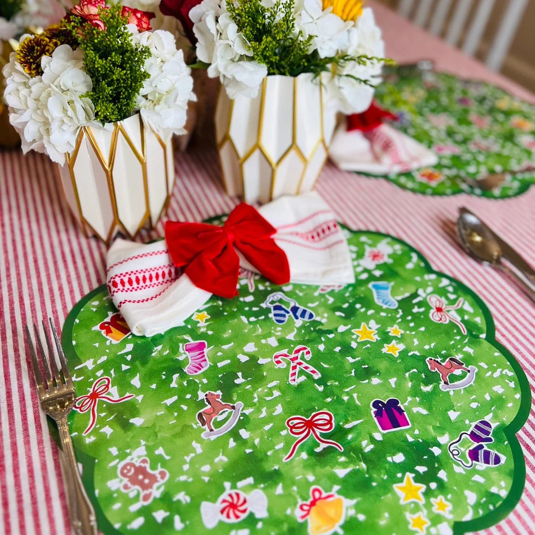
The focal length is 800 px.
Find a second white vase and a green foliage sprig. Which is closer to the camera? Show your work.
Second white vase: pixel (274, 138), depth ≈ 90.8 cm
Green foliage sprig: pixel (111, 64), depth ≈ 75.3 cm
Compare the depths: 75.3 < 90.8
Answer: green foliage sprig
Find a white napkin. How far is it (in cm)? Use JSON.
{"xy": [181, 297], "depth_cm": 81.2}
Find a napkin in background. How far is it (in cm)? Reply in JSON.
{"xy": [377, 145], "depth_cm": 108.0}
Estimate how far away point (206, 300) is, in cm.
82.9
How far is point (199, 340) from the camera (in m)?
0.800
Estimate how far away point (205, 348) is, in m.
0.793
